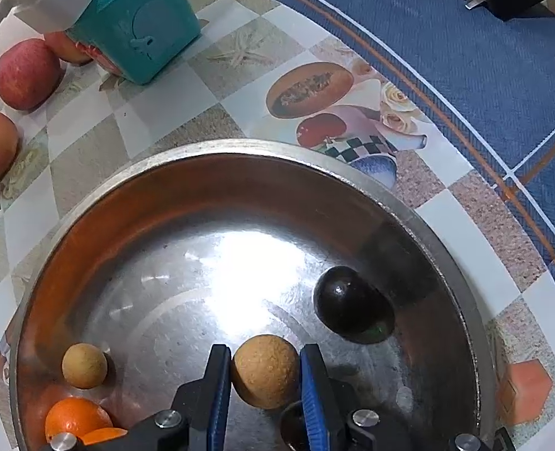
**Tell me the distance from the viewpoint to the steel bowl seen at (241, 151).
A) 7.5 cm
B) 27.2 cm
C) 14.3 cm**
C)

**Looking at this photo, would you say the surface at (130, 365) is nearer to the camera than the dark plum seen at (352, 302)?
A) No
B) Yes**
A)

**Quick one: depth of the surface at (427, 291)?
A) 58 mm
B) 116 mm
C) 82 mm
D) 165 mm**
B)

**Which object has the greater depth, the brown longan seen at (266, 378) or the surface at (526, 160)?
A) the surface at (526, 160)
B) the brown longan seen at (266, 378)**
A)

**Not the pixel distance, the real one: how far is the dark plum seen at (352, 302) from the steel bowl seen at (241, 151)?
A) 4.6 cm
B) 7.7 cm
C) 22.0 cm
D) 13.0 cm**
B)

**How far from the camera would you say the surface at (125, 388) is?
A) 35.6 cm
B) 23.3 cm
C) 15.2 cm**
C)

